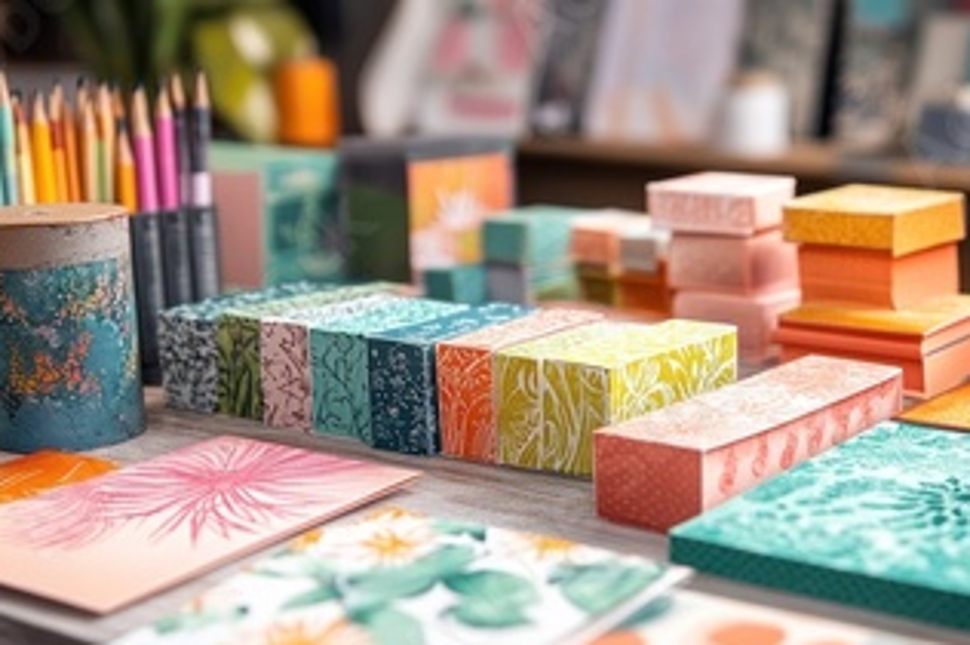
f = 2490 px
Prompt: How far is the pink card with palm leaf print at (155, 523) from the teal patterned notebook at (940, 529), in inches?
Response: 11.7

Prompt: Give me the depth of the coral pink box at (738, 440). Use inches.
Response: 37.4

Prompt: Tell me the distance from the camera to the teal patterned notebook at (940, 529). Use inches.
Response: 35.3

